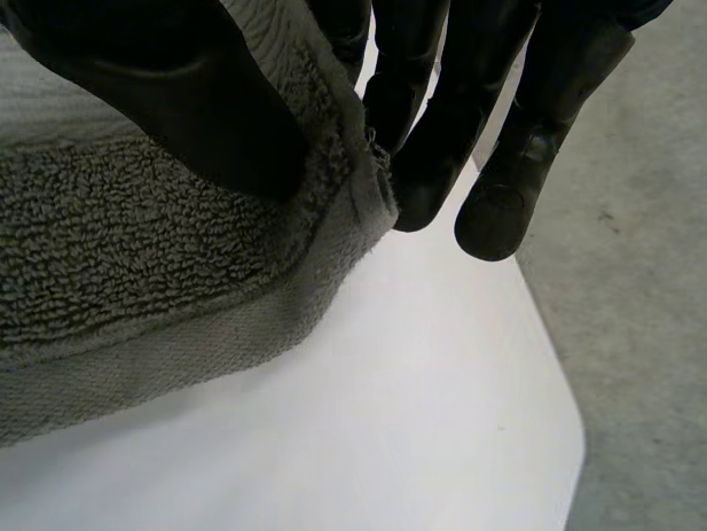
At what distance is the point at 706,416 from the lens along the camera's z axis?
19.88 inches

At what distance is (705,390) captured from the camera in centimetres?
49.9

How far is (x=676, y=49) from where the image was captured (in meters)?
0.447

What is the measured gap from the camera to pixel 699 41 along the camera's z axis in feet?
1.429

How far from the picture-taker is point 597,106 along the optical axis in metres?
0.498
